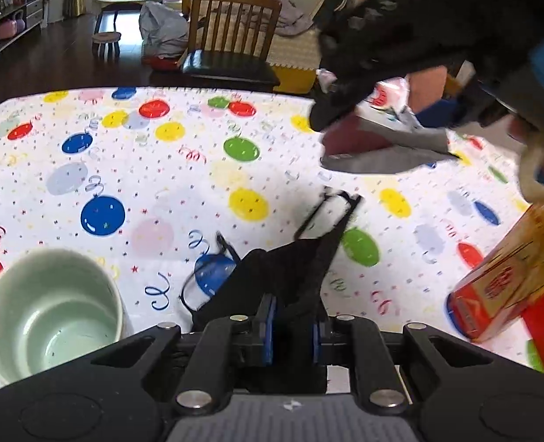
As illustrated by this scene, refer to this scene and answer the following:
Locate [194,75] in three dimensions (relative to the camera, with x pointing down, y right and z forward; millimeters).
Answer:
(-591, -320, 1222)

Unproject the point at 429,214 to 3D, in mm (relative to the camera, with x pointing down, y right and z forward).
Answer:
(-8, 189, 366)

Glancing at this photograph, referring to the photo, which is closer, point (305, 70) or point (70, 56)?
point (305, 70)

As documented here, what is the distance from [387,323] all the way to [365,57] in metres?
0.208

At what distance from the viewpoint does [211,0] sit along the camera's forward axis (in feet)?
4.264

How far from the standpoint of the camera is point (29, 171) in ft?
0.917

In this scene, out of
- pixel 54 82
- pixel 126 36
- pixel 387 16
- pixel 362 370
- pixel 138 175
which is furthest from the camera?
pixel 126 36

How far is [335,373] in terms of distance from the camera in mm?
211

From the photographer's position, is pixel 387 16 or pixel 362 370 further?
pixel 387 16

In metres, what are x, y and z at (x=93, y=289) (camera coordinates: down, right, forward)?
(0.039, -0.102, 0.164)

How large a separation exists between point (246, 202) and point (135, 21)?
11.939 ft

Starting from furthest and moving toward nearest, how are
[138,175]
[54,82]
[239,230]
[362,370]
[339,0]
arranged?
[54,82] → [339,0] → [138,175] → [239,230] → [362,370]

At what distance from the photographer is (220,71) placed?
4.166 feet

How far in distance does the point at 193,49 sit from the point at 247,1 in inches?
14.11

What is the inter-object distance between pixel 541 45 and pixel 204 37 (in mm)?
1682

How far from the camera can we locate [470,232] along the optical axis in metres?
0.361

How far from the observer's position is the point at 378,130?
14.9 cm

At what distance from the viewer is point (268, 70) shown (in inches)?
53.64

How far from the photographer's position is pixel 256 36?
4.841ft

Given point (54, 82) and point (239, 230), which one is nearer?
point (239, 230)

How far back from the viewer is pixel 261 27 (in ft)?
4.747

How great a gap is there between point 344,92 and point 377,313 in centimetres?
18.8

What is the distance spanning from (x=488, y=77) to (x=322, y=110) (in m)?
0.082
